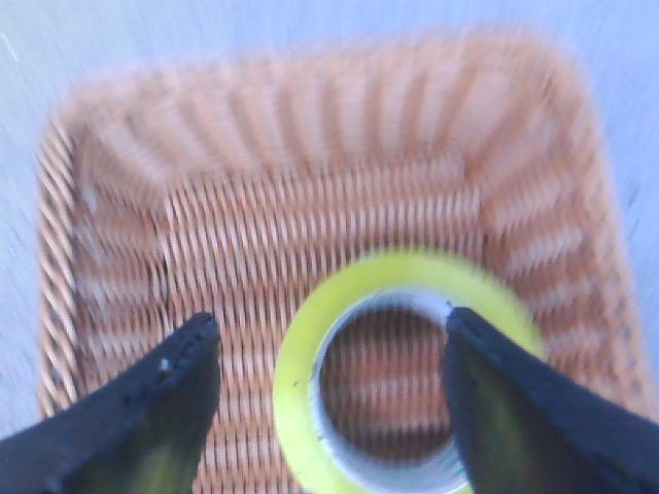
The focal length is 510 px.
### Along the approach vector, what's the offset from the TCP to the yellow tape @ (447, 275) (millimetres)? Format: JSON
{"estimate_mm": 103}

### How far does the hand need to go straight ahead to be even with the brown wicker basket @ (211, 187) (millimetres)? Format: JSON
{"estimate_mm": 168}

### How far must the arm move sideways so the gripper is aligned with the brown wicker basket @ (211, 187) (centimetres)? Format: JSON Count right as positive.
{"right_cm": -6.1}

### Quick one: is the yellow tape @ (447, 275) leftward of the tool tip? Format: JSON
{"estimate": false}

